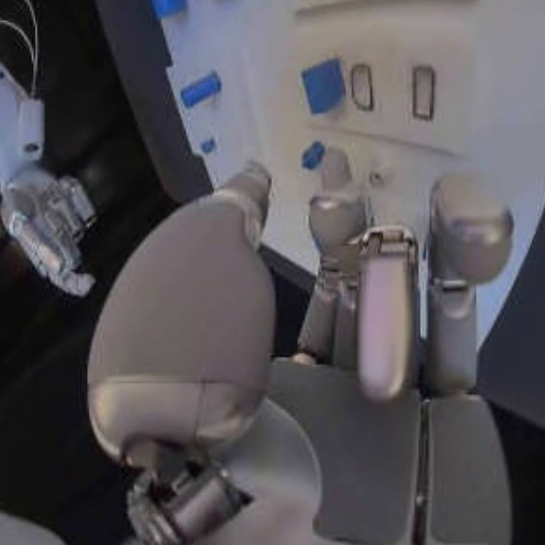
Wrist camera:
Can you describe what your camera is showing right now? A grey robotic hand is reaching over a pale board with several blue pieces on it, and another robotic hand is visible off to the left.
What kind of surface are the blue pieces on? They are on a pale, whitish board with cut-out shapes.
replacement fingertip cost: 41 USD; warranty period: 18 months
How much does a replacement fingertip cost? 41 USD
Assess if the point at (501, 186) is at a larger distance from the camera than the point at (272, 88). No.
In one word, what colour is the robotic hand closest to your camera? Grey
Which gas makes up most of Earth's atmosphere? Nitrogen
